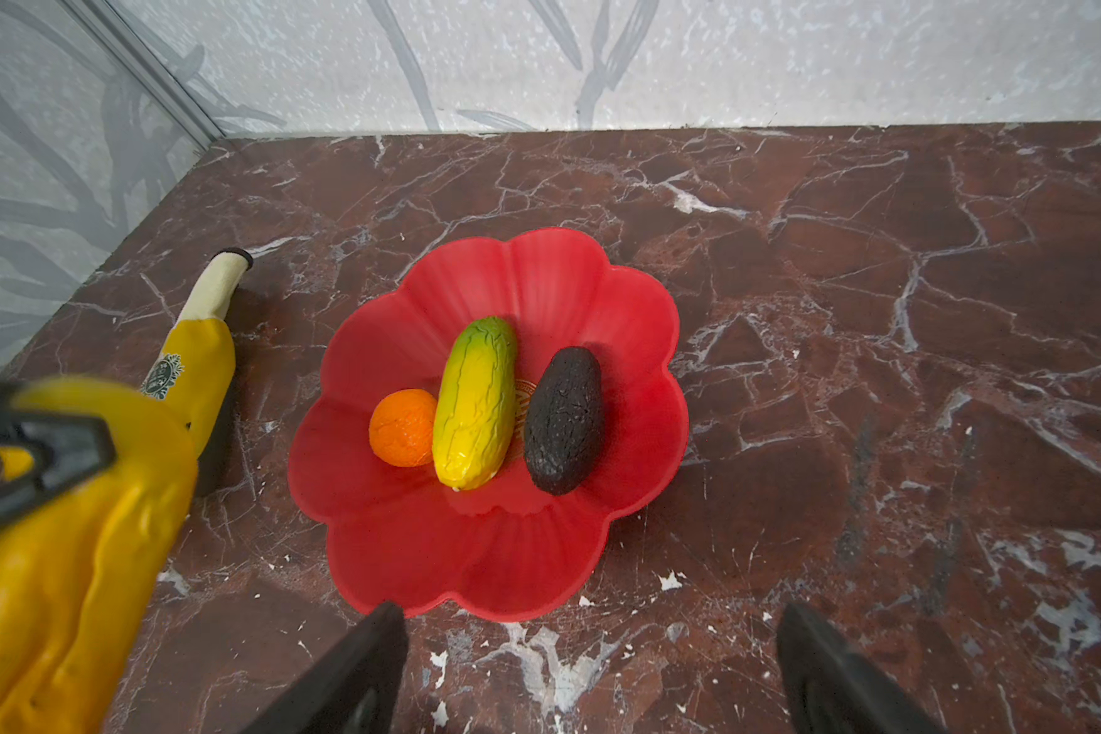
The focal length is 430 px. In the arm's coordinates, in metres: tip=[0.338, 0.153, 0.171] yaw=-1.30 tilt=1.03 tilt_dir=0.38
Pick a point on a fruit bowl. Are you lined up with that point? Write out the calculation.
Fruit bowl: pixel (499, 547)
Where the gripper would land if lowered straight down: (639, 643)
Offset right in the picture: about -0.077 m
Offset up in the picture: about 0.047 m
Picture right, in the arm's axes = (cos(yaw), sin(yaw)) = (cos(-1.30), sin(-1.30)) = (0.267, -0.964)
Picture up, in the arm's axes = (-sin(yaw), cos(yaw)) = (0.964, 0.267)
Move = offset right * picture right + offset up * picture up = -0.077 * (0.267, -0.964) + 0.047 * (0.964, 0.267) = (0.025, 0.087) m
Goal = tip + move = (0.338, 0.153) + (0.025, 0.087) = (0.363, 0.240) m
Distance to move = sqrt(0.025^2 + 0.087^2) = 0.091 m
Lined up (within 0.02 m)? 0.091 >= 0.02, so no
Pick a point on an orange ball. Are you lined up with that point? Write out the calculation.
Orange ball: pixel (403, 414)
Where the gripper would land if lowered straight down: (639, 643)
Offset right in the picture: about -0.138 m
Offset up in the picture: about 0.120 m
Picture right, in the arm's axes = (cos(yaw), sin(yaw)) = (cos(-1.30), sin(-1.30)) = (0.267, -0.964)
Picture up, in the arm's axes = (-sin(yaw), cos(yaw)) = (0.964, 0.267)
Move = offset right * picture right + offset up * picture up = -0.138 * (0.267, -0.964) + 0.120 * (0.964, 0.267) = (0.079, 0.165) m
Goal = tip + move = (0.338, 0.153) + (0.079, 0.165) = (0.417, 0.318) m
Distance to move = sqrt(0.079^2 + 0.165^2) = 0.183 m
Lined up (within 0.02 m)? 0.183 >= 0.02, so no
